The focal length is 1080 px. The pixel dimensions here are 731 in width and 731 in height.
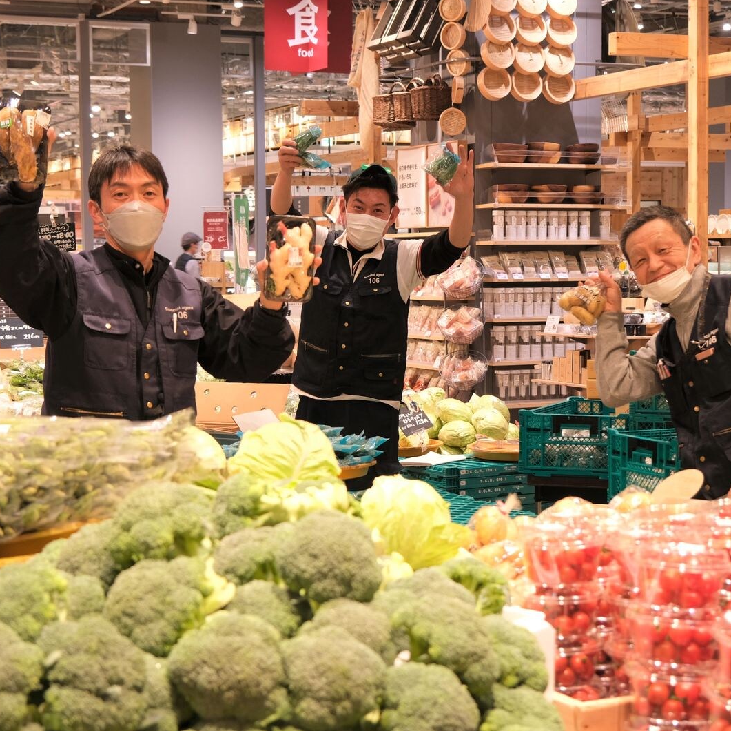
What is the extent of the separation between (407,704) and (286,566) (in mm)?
239

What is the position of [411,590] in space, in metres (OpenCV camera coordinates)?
(0.06, 0.30, 1.45)

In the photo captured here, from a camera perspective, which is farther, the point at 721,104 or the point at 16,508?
the point at 721,104

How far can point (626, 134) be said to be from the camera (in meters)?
10.6

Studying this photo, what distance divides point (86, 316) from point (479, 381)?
20.9 feet

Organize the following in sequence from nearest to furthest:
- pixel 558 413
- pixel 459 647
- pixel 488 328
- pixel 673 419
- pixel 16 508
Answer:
1. pixel 459 647
2. pixel 16 508
3. pixel 673 419
4. pixel 558 413
5. pixel 488 328

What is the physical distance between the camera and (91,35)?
15.2 m

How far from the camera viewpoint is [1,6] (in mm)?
15394

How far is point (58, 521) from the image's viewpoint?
177 centimetres

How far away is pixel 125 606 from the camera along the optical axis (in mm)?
1306

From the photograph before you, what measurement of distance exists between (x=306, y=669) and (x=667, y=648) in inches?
28.1

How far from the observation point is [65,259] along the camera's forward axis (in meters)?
3.01

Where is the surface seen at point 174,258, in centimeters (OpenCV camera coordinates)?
(-276, -156, 1564)

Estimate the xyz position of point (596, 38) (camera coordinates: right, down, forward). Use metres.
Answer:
(2.10, -2.96, 9.79)

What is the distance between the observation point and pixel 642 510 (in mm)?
1999

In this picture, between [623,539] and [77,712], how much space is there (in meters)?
0.99

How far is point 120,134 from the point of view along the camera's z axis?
753 inches

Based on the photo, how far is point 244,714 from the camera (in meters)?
1.24

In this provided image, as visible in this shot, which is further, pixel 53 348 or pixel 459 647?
pixel 53 348

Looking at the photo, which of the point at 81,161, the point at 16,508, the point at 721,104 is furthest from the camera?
the point at 721,104

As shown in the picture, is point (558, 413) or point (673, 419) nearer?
point (673, 419)

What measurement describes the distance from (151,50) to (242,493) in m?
15.0

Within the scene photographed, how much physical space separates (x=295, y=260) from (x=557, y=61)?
7231mm
